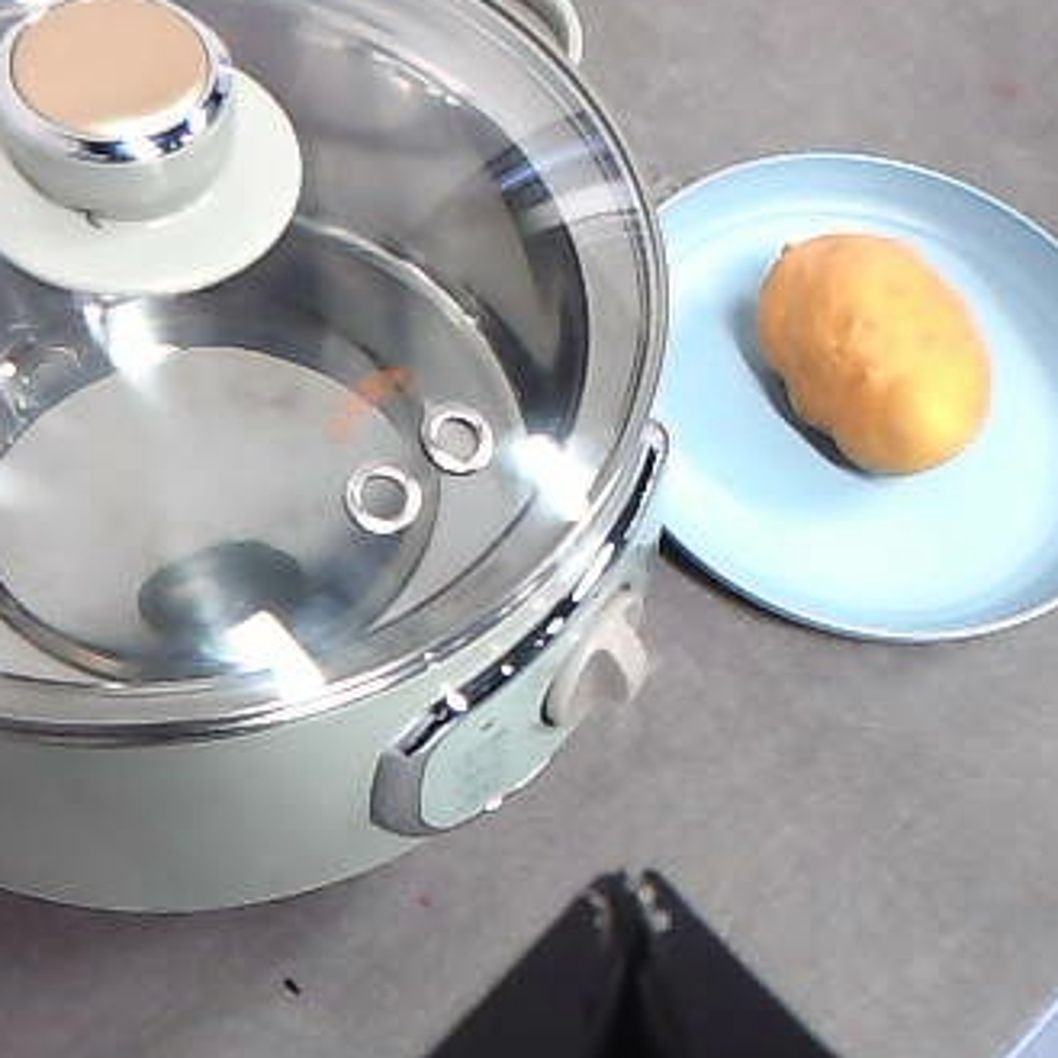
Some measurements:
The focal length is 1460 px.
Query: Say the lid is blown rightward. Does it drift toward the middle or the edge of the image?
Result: The middle.
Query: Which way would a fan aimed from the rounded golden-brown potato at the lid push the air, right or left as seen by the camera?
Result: Left.
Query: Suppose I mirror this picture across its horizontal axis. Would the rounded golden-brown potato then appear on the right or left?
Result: Right.
